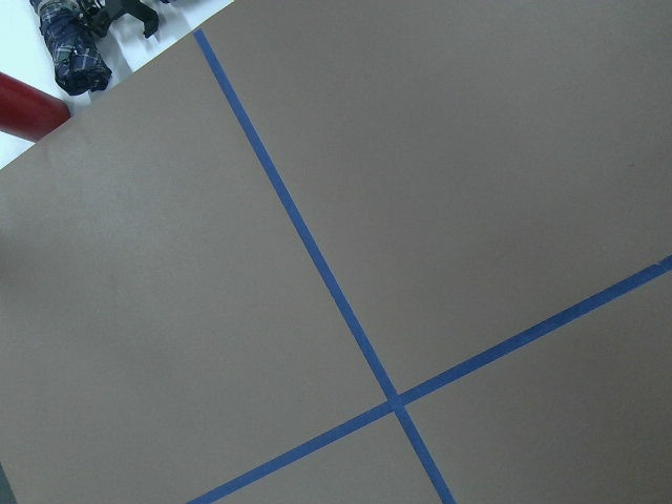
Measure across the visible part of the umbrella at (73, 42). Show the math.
Physical size ≈ 5.0 cm
Opposite edges: (49, 50), (91, 37)
Apparent size = √((91 - 49)² + (50 - 37)²) = 44 px
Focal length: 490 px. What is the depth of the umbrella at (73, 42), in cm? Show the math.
Depth = focal length · physical size / apparent size = 490 · 5.0 / 44 = 55.7 cm
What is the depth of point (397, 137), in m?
0.43
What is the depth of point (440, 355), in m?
0.41
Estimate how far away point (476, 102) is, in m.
0.42
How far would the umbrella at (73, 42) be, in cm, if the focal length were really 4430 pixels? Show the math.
Depth = focal length · physical size / apparent size = 4430 · 5.0 / 44 = 503.4 cm
